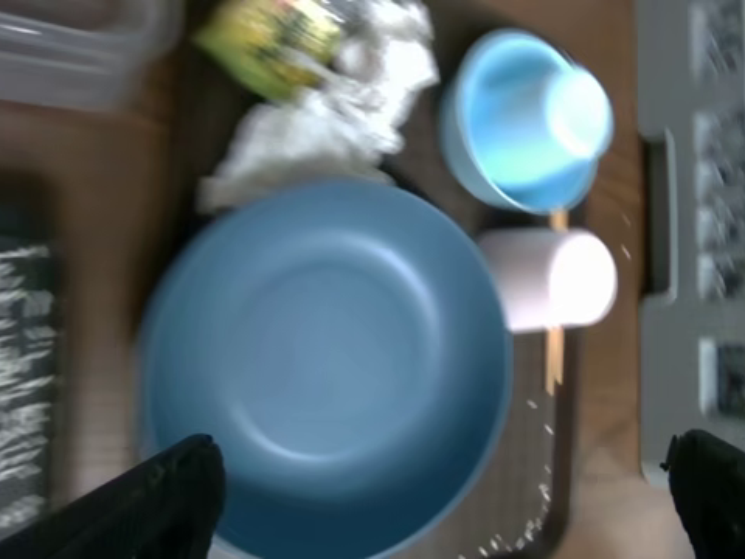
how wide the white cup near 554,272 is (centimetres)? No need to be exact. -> From the image, the width of the white cup near 554,272 is estimated at 8 centimetres.
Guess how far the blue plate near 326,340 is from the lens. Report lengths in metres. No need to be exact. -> The distance between the lens and the blue plate near 326,340 is 0.30 metres.
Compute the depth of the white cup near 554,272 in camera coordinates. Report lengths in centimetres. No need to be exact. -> The camera is separated from the white cup near 554,272 by 30 centimetres.
